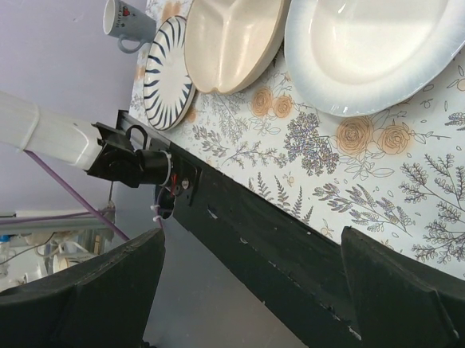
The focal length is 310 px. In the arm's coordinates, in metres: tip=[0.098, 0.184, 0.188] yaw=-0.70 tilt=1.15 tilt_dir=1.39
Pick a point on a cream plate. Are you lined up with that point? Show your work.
Cream plate: at (234, 36)
Spot straight below the gripper: (410, 223)
Error right in the image ≈ -0.202 m
Error up in the image ≈ 0.237 m
Image right, in the arm's axes = (cos(yaw), sin(yaw)) = (cos(-0.70), sin(-0.70)) = (0.765, -0.644)
Image up, in the arm's axes = (-sin(yaw), cos(yaw)) = (0.644, 0.765)
Move = error right * image right + error up * image up = -0.202 * (0.765, -0.644) + 0.237 * (0.644, 0.765) = (-0.002, 0.311) m
New position = tip + move = (0.098, 0.184) + (-0.002, 0.311) = (0.096, 0.495) m
Distance to move = sqrt((-0.002)^2 + 0.311^2) = 0.311 m
Lined up (within 0.02 m)? 0.311 >= 0.02, so no
